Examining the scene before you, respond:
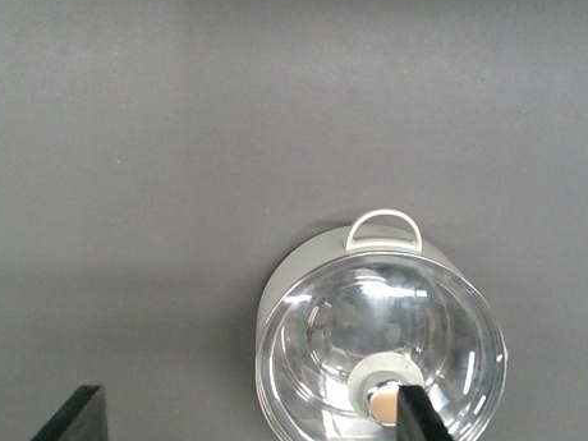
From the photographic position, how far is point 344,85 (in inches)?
21.88

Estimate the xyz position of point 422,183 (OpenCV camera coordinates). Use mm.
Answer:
(148, -43, 578)

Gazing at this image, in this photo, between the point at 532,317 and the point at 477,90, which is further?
the point at 532,317

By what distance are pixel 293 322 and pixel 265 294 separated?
0.154ft

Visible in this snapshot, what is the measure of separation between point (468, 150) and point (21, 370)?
1.991 ft

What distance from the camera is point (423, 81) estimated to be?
558 millimetres

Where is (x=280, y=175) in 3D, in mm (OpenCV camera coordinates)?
(-16, -51, 571)

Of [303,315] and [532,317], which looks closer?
[303,315]

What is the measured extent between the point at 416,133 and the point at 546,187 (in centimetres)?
16.6

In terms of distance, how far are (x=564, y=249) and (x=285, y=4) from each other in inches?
16.93

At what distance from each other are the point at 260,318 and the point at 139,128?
0.253 m

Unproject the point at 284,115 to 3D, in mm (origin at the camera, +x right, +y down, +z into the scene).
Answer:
(-11, -118, 559)

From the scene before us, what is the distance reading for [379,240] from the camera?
18.53 inches

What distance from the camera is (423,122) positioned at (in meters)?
0.566

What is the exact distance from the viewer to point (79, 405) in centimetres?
13.4

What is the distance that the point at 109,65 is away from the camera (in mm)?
544

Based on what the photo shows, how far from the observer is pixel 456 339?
0.537 metres

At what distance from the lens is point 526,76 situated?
560mm

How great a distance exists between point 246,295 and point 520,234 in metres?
0.334

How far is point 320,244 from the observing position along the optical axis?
521 mm

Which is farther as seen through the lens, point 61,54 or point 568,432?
point 568,432
